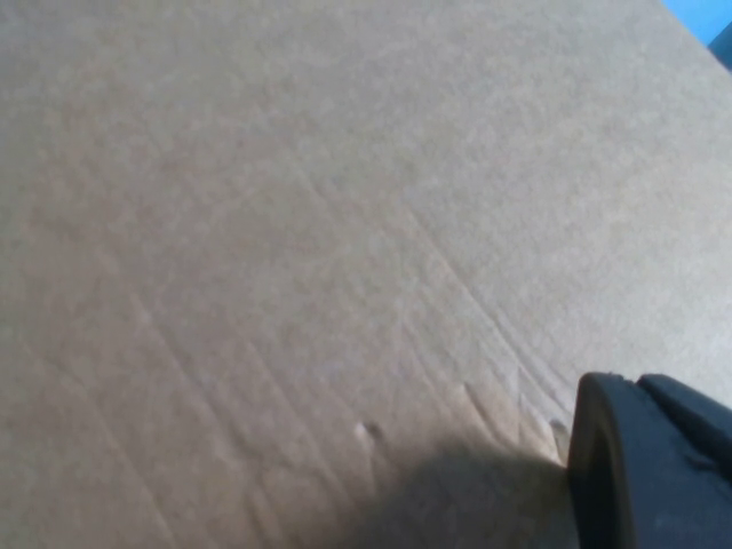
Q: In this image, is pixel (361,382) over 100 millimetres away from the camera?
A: no
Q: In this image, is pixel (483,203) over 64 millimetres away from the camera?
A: yes
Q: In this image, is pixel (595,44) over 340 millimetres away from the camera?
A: no
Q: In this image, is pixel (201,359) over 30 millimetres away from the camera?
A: yes
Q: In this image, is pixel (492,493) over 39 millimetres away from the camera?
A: yes
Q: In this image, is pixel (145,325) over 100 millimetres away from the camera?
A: no
